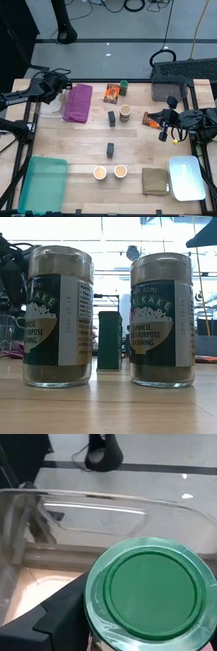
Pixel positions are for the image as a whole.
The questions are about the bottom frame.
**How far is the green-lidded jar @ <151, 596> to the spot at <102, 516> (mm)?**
104

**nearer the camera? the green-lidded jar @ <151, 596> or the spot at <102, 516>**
green-lidded jar @ <151, 596>

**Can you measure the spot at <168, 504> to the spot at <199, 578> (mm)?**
80

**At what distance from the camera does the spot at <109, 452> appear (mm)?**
1579

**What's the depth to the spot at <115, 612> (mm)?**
75

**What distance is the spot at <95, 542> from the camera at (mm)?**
207

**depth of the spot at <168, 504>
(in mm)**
152

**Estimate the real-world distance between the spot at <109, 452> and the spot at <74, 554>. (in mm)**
1466

